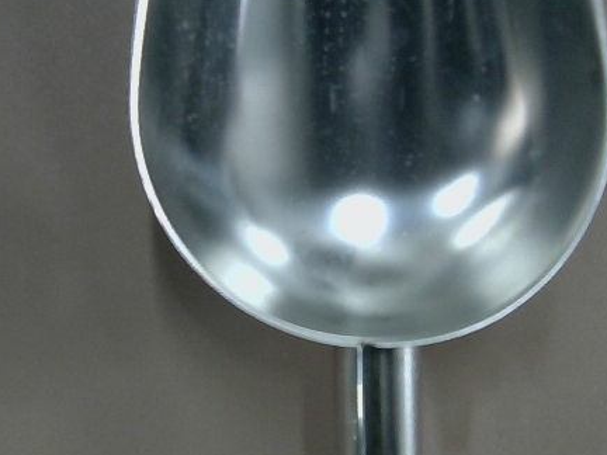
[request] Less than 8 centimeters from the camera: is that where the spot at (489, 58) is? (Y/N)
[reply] N
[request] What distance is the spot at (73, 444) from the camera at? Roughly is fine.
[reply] About 19 centimeters
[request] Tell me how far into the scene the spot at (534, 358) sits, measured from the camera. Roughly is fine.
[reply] About 19 centimeters
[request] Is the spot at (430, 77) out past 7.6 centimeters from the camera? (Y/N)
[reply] Y
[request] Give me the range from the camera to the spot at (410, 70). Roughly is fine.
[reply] About 17 centimeters
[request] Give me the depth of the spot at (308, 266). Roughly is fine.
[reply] About 17 centimeters
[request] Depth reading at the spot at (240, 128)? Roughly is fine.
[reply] About 17 centimeters
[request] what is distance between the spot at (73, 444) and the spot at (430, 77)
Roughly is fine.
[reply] About 15 centimeters
